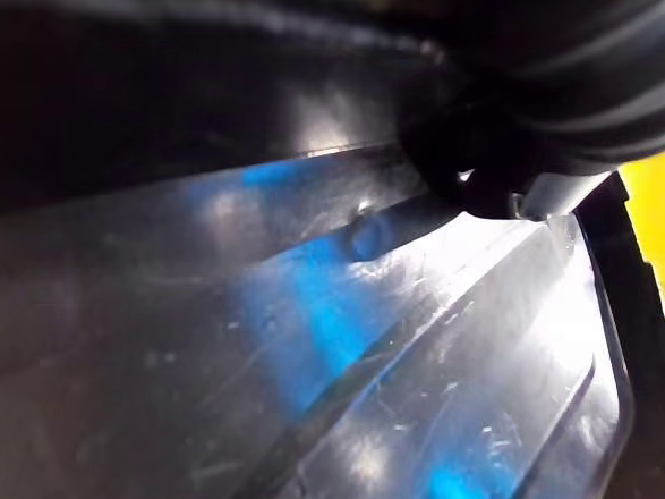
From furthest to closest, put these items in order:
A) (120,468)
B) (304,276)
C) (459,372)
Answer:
1. (459,372)
2. (304,276)
3. (120,468)

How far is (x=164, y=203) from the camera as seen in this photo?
62 millimetres

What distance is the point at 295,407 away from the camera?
66 mm

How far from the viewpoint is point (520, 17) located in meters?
0.049

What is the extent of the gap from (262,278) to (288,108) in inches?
1.35

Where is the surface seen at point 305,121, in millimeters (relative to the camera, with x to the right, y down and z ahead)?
(-6, -26, 75)

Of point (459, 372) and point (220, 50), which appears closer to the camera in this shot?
point (220, 50)

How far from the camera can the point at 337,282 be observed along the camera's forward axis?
77mm

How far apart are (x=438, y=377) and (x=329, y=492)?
39 mm

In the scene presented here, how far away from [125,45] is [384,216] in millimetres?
59

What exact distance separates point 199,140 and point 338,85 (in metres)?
0.030

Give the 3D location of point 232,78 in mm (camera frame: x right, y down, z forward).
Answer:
(-18, -30, 66)

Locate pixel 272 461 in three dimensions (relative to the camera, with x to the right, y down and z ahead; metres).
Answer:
(-0.011, 0.038, 0.062)

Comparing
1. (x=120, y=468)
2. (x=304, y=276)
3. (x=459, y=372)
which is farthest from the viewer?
(x=459, y=372)

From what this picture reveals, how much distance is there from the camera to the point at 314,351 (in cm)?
7.1

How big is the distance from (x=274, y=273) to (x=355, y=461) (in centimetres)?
4.1

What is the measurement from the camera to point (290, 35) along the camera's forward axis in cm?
6.7

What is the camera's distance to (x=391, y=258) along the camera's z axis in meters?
0.087

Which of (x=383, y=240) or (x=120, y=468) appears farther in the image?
(x=383, y=240)

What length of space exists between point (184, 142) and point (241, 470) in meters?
0.058

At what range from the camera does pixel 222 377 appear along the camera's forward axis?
0.061 m

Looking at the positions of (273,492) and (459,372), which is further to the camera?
(459,372)

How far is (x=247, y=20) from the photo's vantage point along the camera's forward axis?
0.063m
